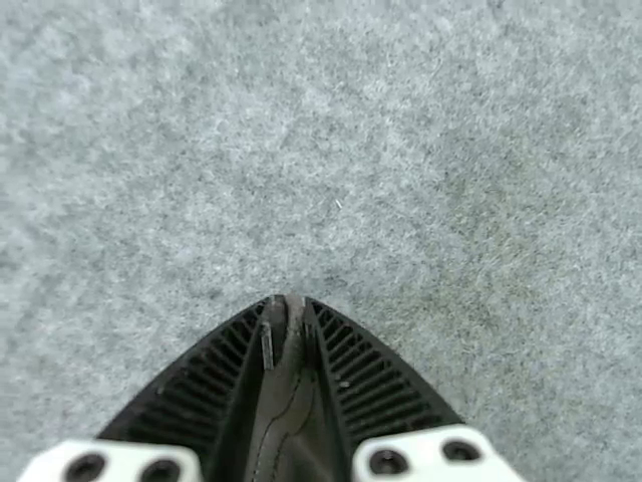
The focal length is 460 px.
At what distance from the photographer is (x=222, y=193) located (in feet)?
0.445

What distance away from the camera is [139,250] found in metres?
0.132

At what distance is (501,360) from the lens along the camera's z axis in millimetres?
160

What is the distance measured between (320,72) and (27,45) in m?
0.080

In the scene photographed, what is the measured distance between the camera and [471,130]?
150mm

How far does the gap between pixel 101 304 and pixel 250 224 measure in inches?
1.90

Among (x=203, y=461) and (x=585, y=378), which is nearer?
(x=203, y=461)

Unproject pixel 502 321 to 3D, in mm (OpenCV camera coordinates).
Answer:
(67, 30, 159)

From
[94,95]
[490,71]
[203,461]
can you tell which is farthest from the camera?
[490,71]

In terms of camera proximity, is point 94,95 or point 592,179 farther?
point 592,179

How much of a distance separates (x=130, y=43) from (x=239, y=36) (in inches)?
1.17

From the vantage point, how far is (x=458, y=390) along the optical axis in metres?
0.158

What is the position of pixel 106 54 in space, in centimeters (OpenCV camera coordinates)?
(-5.5, -4.9, 12.5)

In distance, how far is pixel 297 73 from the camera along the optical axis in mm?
136

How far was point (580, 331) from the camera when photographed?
165 mm

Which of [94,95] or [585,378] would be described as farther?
[585,378]

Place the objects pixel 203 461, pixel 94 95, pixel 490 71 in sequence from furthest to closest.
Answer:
pixel 490 71, pixel 94 95, pixel 203 461

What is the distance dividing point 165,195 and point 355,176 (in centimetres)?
5.8

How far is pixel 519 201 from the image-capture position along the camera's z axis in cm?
15.6

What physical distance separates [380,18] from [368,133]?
0.112ft

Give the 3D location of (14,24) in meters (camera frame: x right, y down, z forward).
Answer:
(-0.078, -0.056, 0.120)

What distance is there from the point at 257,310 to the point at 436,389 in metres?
0.074

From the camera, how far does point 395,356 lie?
3.95 inches
